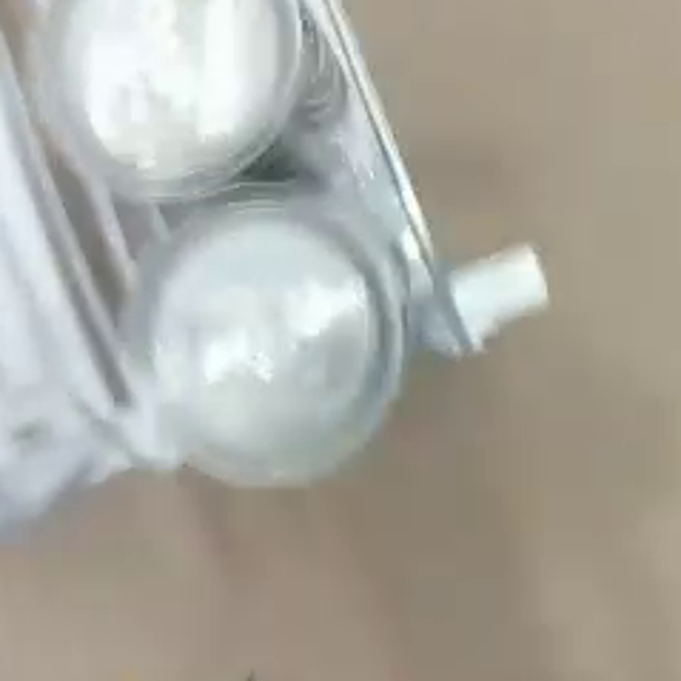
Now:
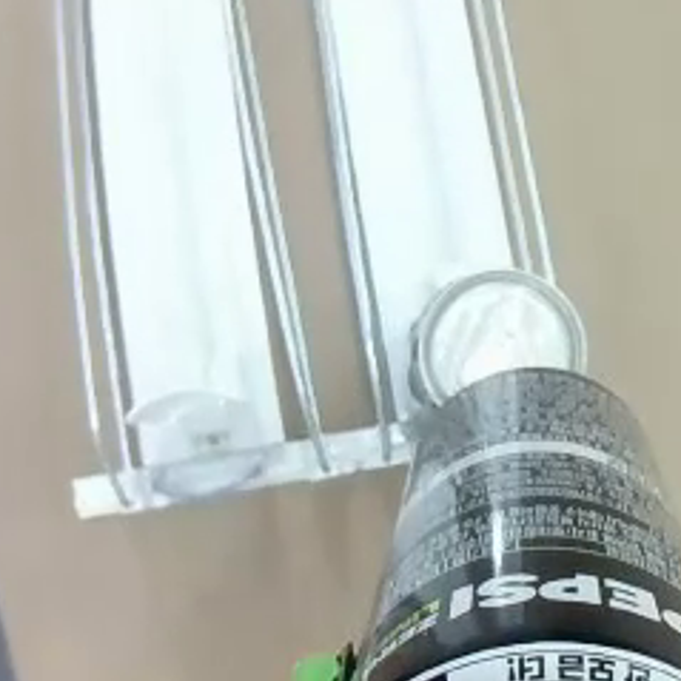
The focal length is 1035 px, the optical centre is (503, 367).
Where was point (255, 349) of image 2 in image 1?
[52, 304]
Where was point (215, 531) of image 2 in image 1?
[68, 539]
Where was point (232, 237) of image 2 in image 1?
out of view
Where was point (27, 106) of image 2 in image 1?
out of view
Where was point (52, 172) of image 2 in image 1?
out of view
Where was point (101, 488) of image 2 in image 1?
out of view
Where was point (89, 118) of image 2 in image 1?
out of view
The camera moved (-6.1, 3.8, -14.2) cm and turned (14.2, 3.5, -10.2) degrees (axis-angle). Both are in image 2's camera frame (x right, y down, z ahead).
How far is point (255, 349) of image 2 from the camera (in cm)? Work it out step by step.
In image 1: (52, 304)
Lens distortion: too large to triangulate
Estimated depth ≈ 45.8 cm
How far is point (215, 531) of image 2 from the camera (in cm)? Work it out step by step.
In image 1: (68, 539)
Lens distortion: too large to triangulate
Estimated depth ≈ 45.5 cm
